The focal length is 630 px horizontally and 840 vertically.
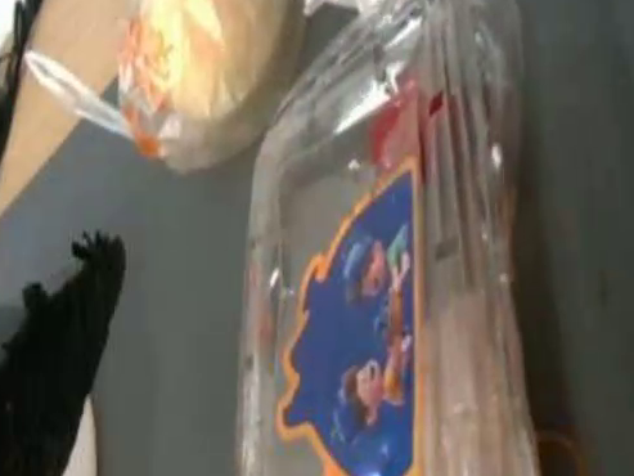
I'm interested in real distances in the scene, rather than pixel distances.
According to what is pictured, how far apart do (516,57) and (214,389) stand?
0.165m

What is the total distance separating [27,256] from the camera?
53.1cm

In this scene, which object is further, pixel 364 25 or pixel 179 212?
pixel 179 212

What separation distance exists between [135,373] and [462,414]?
0.237 metres

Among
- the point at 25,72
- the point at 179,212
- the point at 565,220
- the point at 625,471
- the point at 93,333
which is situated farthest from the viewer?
the point at 25,72

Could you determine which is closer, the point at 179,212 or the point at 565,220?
the point at 565,220

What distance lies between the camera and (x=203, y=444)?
10.66 inches

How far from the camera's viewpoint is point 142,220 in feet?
1.233

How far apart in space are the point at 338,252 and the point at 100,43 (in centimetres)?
42.0

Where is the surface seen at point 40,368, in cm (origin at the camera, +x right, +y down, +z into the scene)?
(-4.0, 1.4, 9.2)

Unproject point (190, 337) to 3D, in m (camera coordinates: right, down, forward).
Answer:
(-0.060, 0.036, 0.301)

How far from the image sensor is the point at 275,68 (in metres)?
0.280

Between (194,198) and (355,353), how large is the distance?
0.187 metres

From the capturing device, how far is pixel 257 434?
0.612 ft

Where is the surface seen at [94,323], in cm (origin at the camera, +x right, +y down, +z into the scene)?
(-3.8, 1.1, 11.0)

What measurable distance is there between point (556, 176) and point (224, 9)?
0.151 m

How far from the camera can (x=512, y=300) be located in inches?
5.73

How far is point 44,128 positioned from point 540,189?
0.536 m

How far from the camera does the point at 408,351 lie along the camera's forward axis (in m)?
0.150

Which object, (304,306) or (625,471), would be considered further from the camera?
(304,306)

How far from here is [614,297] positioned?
0.155 metres

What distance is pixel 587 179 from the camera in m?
0.169

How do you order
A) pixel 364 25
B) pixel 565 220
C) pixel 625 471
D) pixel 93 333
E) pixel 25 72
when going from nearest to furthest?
1. pixel 93 333
2. pixel 625 471
3. pixel 565 220
4. pixel 364 25
5. pixel 25 72
